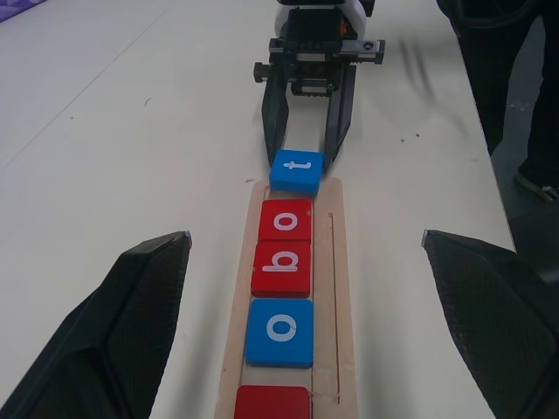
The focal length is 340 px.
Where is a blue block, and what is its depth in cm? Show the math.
Pixel: (280, 323)
Opposite edges: (278, 367), (281, 300)
Span in the image = √((281 - 278)² + (367 - 300)²) = 67 px
True span ≈ 2.9 cm
Depth = focal length × true span / span in the image = 340 × 2.9 / 67 = 14.7 cm
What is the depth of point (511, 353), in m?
0.068
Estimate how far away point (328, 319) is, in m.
0.166
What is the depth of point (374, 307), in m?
0.172
